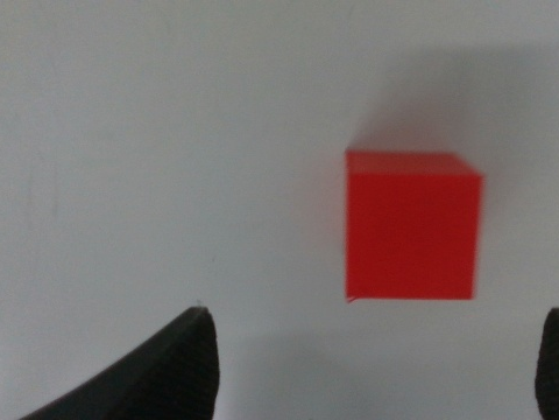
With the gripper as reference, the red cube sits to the right.
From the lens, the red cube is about eighteen centimetres away.
